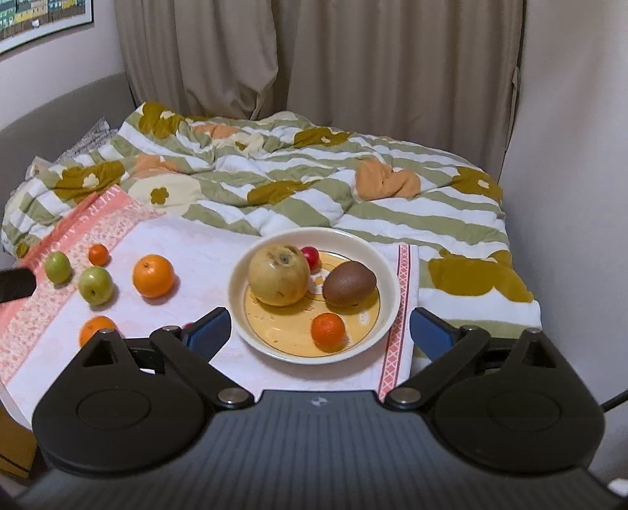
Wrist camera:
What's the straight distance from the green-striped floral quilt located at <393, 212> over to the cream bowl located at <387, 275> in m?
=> It comes to 0.506 m.
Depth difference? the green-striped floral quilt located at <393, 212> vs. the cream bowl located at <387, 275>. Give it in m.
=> I'd say 0.473 m.
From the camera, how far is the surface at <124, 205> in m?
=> Somewhere near 0.530 m.
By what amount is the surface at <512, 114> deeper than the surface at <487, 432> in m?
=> By about 0.915 m.
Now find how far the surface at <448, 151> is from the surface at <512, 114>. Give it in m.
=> Estimated: 0.410 m.
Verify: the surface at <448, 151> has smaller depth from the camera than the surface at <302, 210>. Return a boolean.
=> False
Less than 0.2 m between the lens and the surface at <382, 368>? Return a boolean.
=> False
